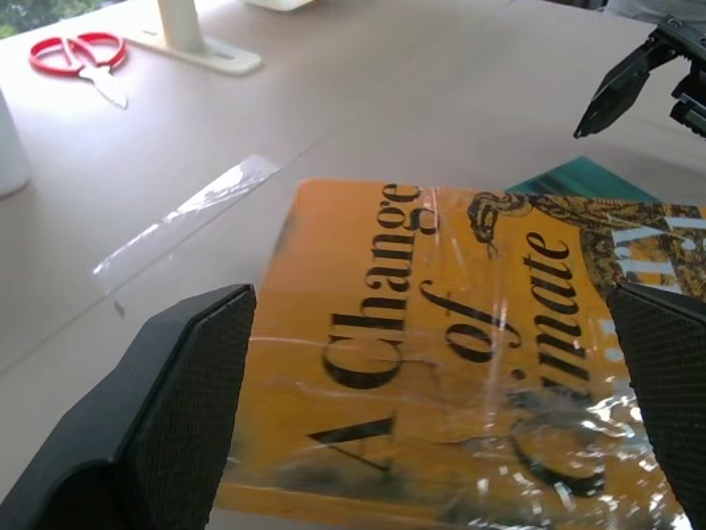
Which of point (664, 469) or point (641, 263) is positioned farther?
point (641, 263)

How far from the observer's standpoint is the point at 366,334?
0.191 metres

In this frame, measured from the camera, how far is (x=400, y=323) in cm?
19.4

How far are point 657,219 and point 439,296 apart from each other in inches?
4.38

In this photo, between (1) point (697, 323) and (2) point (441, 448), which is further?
(2) point (441, 448)

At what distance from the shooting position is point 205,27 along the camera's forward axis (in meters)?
0.554

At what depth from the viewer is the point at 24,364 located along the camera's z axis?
26.1cm

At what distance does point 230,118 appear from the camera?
16.84 inches

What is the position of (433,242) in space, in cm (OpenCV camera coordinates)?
(3.5, -1.0, 22.4)

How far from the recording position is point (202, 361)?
3.01 inches

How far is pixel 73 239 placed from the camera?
1.065 ft

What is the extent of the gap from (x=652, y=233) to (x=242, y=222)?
0.231 metres

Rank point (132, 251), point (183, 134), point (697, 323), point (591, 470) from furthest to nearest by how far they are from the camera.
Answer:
point (183, 134) → point (132, 251) → point (591, 470) → point (697, 323)

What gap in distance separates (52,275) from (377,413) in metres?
0.228

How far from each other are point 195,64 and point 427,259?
1.248 feet

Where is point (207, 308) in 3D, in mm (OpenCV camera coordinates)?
(-23, 7, 83)

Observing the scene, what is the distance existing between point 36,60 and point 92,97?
0.272ft

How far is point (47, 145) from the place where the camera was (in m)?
0.398

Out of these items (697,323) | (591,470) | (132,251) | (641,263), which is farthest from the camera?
(132,251)

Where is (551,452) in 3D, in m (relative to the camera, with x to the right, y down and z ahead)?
(0.061, 0.057, 0.157)

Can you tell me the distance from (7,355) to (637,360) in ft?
0.929

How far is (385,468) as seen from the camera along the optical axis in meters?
0.157

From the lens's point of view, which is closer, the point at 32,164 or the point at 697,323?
the point at 697,323
